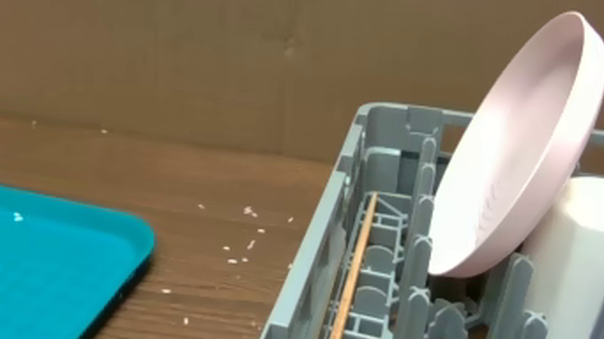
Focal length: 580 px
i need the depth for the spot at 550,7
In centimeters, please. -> It's roughly 54.1 cm from the lens.
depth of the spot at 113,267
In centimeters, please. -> 42.6 cm or so.
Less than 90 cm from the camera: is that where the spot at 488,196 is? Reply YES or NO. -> YES.
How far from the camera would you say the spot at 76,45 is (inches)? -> 25.5 in.
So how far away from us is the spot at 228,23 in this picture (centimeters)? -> I'd say 60.3 cm.
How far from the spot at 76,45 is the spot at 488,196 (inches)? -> About 19.1 in, straight-line.
